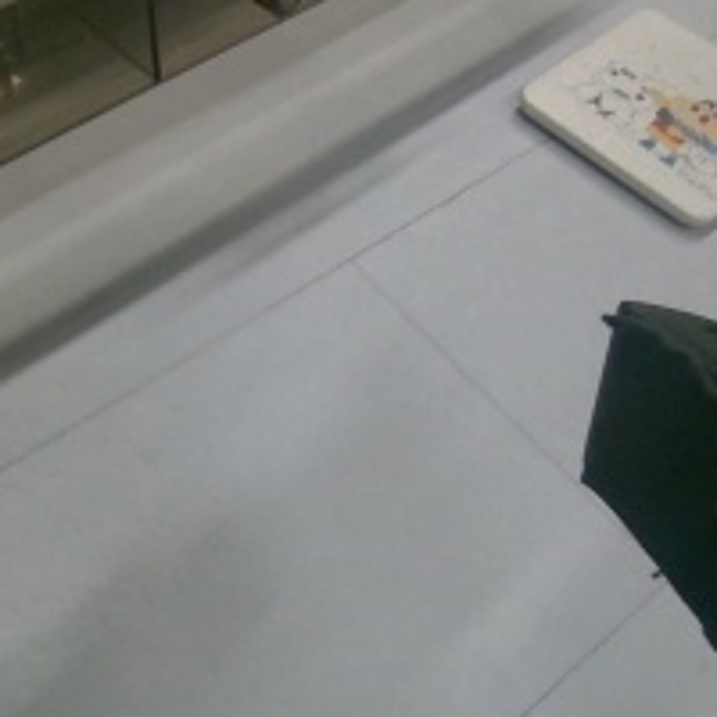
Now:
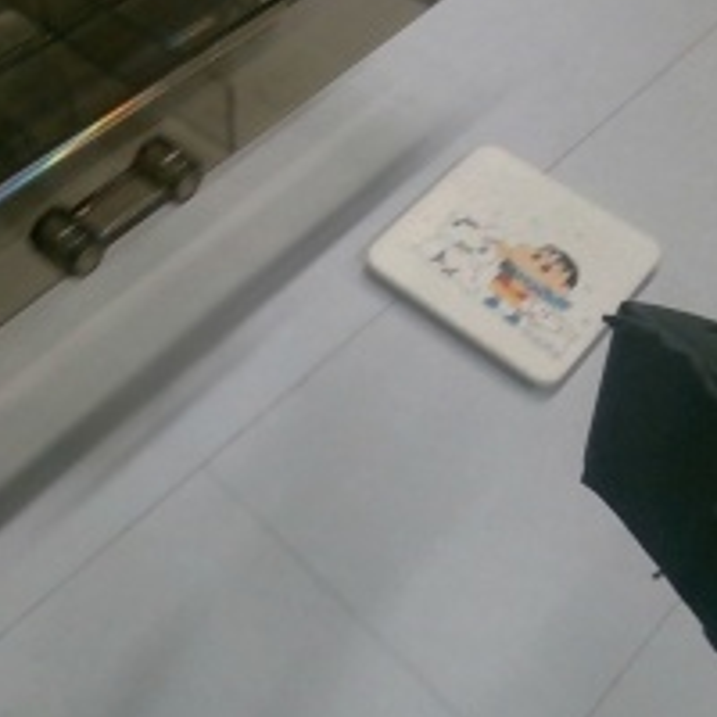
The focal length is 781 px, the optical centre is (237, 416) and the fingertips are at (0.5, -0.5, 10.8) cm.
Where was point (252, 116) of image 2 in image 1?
out of view
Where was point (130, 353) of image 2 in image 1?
[280, 158]
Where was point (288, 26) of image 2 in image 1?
out of view
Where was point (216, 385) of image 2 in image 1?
[368, 192]
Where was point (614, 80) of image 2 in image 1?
out of view
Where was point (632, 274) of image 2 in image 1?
out of view
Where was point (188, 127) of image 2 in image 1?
out of view
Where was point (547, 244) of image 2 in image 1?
[706, 99]
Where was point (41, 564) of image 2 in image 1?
[185, 328]
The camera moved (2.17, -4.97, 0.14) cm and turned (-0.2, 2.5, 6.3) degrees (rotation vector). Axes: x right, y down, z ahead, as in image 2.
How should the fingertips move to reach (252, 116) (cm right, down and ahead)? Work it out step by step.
Same point in image 1: out of view, so can't triangulate
Depth by eye ≈ 16.4 cm
Right of the camera = (x - centre x) * depth / focal length = (252 - 237) * 16.4 / 781 = 0.3 cm
Down from the camera = (y - centre y) * depth / focal length = (116 - 416) * 16.4 / 781 = -6.3 cm
Offset = (right, down, depth) - fingertips = (0.3, -6.3, 16.4) - (0.5, -0.5, 10.8) = (-0.2, -5.8, 5.6) cm
Between the fingers? no
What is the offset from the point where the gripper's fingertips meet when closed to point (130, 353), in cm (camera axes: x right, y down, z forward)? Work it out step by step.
Same point in image 1: (280, 158)
Lens distortion: small
Without the rotation = (280, 158) rotated by (0.2, -2.5, -6.3) degrees = (217, 154)
Disparity in y = 154 - 353 = -199 px
Pixels from centre = 154 - 416 = -262 px
Depth = (focal length * move down - pixels from centre * move ahead) / disparity = (781 * (-4.97) - (-262) * 0.14) / (-199) = (-3881.57 - (-36.68)) / (-199) = -3844.89 / (-199) = 19.3 cm
Right of the camera = (x - centre x) * depth / focal length = (130 - 237) * 19.3 / 781 = -2.6 cm
Down from the camera = (y - centre y) * depth / focal length = (353 - 416) * 19.3 / 781 = -1.6 cm
Offset = (right, down, depth) - fingertips = (-2.6, -1.6, 19.3) - (0.5, -0.5, 10.8) = (-3.1, -1.1, 8.5) cm
Between the fingers? no
